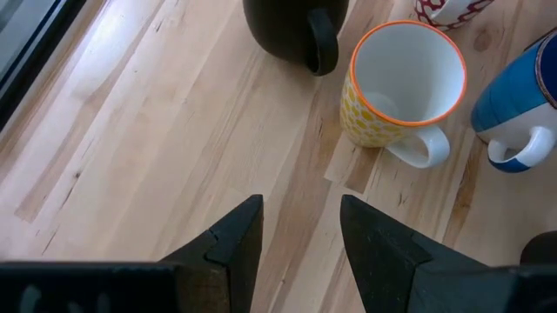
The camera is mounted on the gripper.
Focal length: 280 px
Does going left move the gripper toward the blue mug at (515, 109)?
no
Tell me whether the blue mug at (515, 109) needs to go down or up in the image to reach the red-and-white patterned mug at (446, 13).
up
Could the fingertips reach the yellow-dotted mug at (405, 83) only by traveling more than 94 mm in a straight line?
yes
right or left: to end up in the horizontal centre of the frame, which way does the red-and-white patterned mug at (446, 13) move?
left
